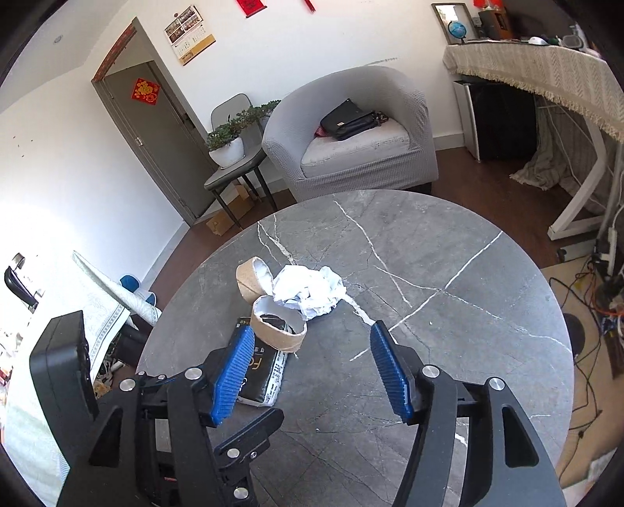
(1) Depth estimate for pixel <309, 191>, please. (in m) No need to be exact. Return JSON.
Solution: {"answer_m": 1.04}
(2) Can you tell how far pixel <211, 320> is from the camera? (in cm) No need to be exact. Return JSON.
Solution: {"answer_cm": 26}
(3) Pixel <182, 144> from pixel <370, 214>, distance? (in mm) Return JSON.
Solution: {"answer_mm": 2692}
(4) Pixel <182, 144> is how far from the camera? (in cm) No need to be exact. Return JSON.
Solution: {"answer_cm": 214}
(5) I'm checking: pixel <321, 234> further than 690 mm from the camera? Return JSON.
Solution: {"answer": false}
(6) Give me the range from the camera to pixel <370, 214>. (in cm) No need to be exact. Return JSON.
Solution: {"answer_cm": 27}
